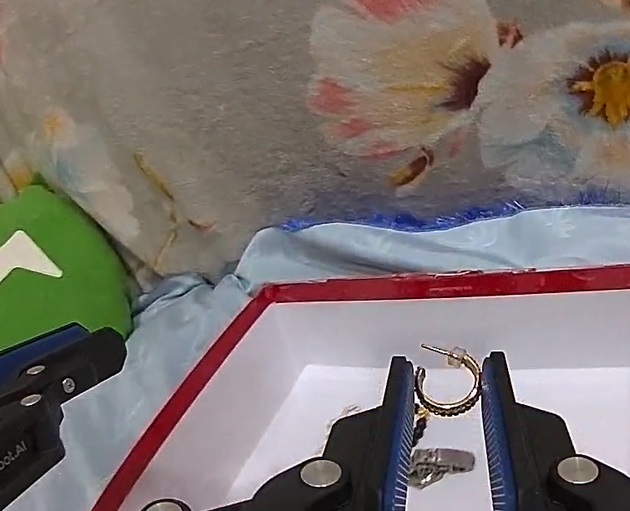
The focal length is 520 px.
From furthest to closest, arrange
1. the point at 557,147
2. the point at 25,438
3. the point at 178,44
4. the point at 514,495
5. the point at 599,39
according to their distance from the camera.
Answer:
the point at 178,44 > the point at 557,147 > the point at 599,39 > the point at 25,438 > the point at 514,495

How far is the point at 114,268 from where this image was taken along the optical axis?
0.662m

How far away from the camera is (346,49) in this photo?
15.83 inches

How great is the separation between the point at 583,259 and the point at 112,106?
0.488 meters

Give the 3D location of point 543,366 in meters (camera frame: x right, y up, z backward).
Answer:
(0.164, -0.083, -0.346)

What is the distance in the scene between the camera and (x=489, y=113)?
0.403 m

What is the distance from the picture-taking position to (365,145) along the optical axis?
18.36 inches

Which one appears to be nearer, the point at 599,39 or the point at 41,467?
the point at 41,467

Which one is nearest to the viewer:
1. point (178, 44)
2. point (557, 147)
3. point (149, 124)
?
point (557, 147)

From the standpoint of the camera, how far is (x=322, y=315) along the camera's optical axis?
0.418 metres

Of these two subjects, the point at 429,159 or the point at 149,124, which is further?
the point at 149,124

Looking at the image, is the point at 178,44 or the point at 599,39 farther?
the point at 178,44

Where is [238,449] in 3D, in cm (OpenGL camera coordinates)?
(-6.5, -14.9, -38.4)

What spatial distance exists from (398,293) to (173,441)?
0.194 m

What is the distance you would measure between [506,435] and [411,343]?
1.022ft

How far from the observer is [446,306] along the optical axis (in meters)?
0.357

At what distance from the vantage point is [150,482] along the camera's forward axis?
0.311 m

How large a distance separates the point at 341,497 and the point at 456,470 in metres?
0.264

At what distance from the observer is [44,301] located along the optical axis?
58.9cm

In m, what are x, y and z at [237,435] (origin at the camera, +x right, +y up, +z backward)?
(-0.065, -0.138, -0.387)

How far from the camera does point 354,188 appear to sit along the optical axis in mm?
508

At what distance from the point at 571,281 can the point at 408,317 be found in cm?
12.4

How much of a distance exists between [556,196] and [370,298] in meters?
0.202
